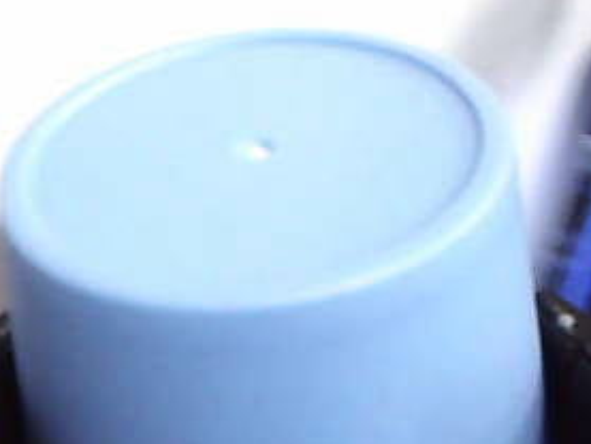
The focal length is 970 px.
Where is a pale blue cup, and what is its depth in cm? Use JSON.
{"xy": [274, 316], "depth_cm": 8.6}
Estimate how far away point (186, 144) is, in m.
0.105
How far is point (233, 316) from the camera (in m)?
0.086
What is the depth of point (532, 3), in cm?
108.1
